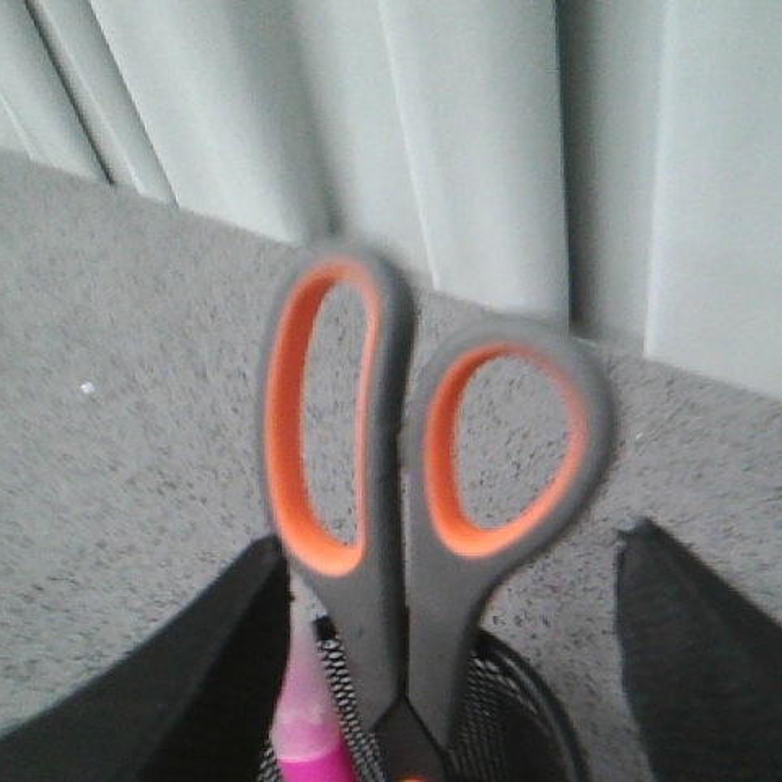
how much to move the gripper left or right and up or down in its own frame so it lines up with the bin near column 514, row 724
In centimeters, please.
In the tool frame, pointing the fingers straight at the bin near column 514, row 724 calls for a shift of 1.1 cm to the right and 5.9 cm down.
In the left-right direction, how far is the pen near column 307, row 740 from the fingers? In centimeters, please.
Relative to the jaws, the side-to-side position of the pen near column 307, row 740 is 3.2 cm to the left.
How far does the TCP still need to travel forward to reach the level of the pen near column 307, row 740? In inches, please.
Counting only the direction the gripper points, the pen near column 307, row 740 is ahead of the jaw tips by 1.3 in.
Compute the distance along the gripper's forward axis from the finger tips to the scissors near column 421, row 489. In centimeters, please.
The approach-axis offset between the TCP and the scissors near column 421, row 489 is 2.6 cm.
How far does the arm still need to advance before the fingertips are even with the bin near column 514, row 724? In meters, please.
The along-axis distance from the fingertips to the bin near column 514, row 724 works out to 0.036 m.
